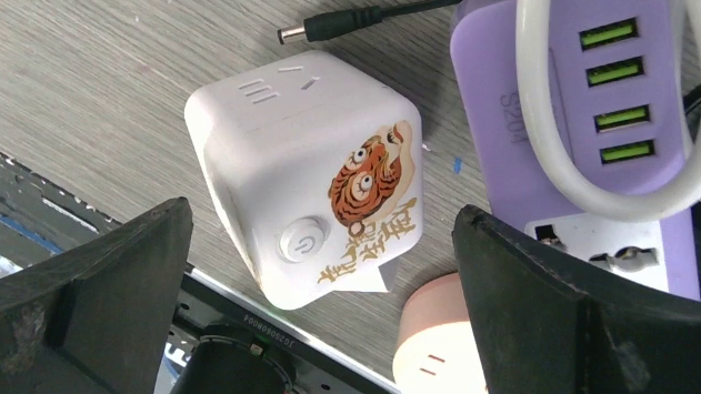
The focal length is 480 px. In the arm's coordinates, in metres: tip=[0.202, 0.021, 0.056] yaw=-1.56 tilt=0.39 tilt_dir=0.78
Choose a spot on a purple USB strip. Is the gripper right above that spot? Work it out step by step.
Purple USB strip: pixel (587, 104)
Going straight down, the gripper lands at: (320, 212)
Gap right in the picture ≈ 0.066 m
Gap up in the picture ≈ 0.044 m
Picture right, in the arm's axes = (cos(yaw), sin(yaw)) = (cos(-1.56), sin(-1.56)) = (0.011, -1.000)
Picture up, in the arm's axes = (-sin(yaw), cos(yaw)) = (1.000, 0.011)
Move = gap right · picture right + gap up · picture up = 0.066 · (0.011, -1.000) + 0.044 · (1.000, 0.011) = (0.045, -0.066) m
Target = tip + move = (0.202, 0.021) + (0.045, -0.066) = (0.247, -0.045) m
Length of the move = √(0.045² + (-0.066)²) = 0.080 m
Lined up (within 0.02 m)? 0.080 ≥ 0.02, so no
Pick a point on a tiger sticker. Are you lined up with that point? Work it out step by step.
Tiger sticker: pixel (367, 182)
Going straight down, the gripper lands at: (320, 212)
Gap right in the picture ≈ 0.015 m
Gap up in the picture ≈ 0.019 m
Picture right, in the arm's axes = (cos(yaw), sin(yaw)) = (cos(-1.56), sin(-1.56)) = (0.011, -1.000)
Picture up, in the arm's axes = (-sin(yaw), cos(yaw)) = (1.000, 0.011)
Move = gap right · picture right + gap up · picture up = 0.015 · (0.011, -1.000) + 0.019 · (1.000, 0.011) = (0.019, -0.015) m
Target = tip + move = (0.202, 0.021) + (0.019, -0.015) = (0.221, 0.006) m
Length of the move = √(0.019² + (-0.015)²) = 0.024 m
Lined up (within 0.02 m)? 0.024 ≥ 0.02, so no
